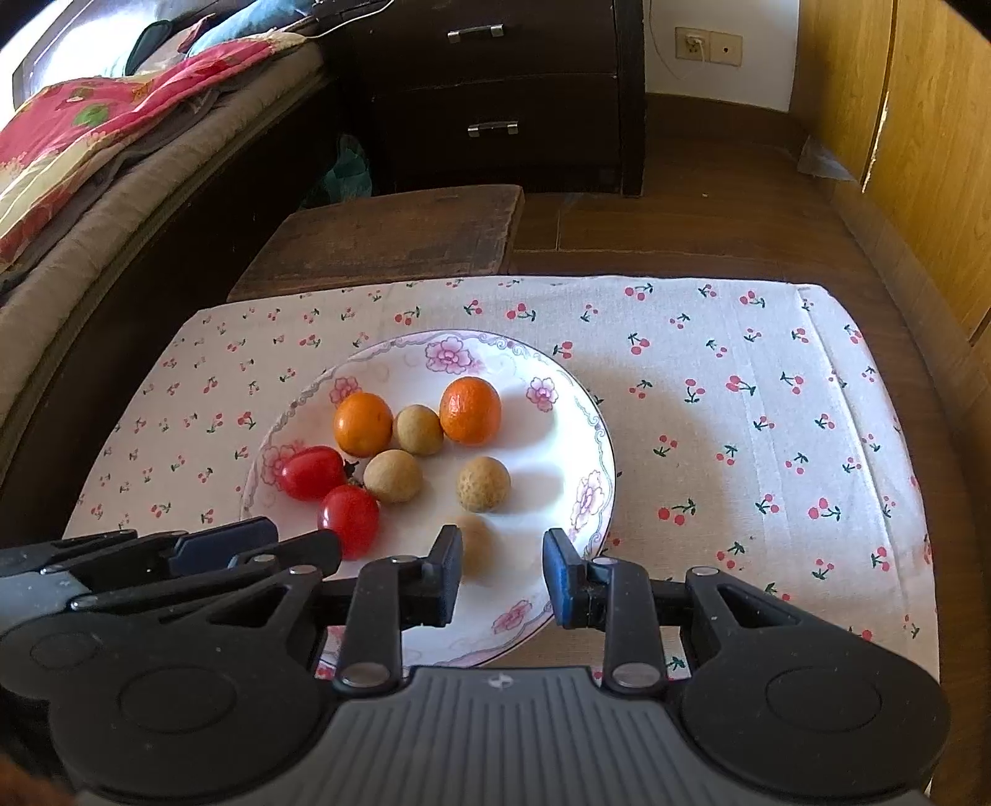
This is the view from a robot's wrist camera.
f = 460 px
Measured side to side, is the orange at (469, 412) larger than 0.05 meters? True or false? False.
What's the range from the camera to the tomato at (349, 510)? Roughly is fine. 0.20 meters.
